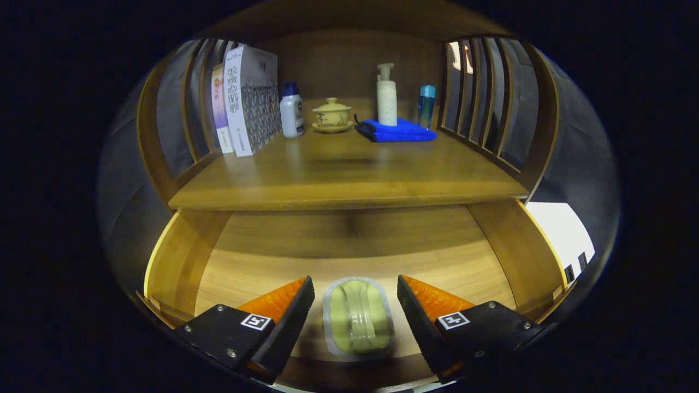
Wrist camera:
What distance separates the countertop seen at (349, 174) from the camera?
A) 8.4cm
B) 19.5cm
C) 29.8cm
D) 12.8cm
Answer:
B) 19.5cm
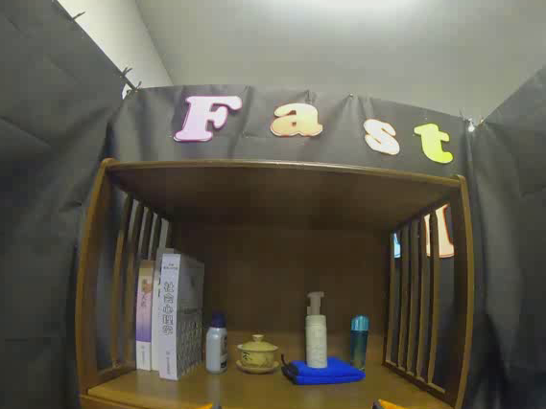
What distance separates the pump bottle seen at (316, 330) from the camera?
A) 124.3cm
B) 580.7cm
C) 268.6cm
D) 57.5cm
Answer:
D) 57.5cm
